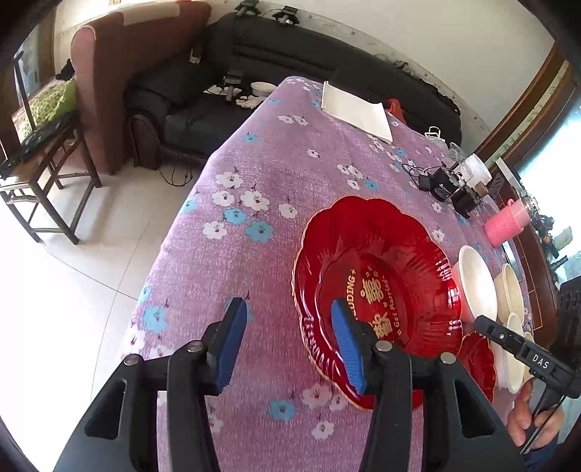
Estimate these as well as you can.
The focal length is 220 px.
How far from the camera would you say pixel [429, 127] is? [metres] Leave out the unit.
1.139
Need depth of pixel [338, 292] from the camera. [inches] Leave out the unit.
8.0
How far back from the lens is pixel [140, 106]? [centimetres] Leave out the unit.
74.1
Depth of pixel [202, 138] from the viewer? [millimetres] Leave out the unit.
867
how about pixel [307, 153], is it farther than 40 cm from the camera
no
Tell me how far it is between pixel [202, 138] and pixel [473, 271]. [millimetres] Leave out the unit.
1048
